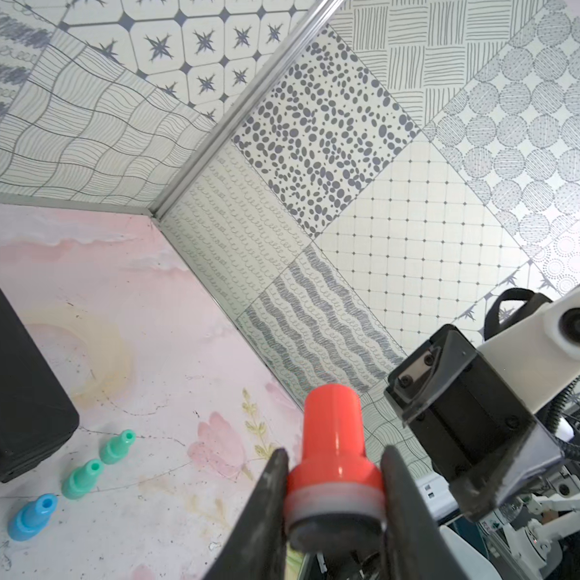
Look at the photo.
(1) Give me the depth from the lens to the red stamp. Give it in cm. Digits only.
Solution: 9.1
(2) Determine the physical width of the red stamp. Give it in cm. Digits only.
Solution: 2.2
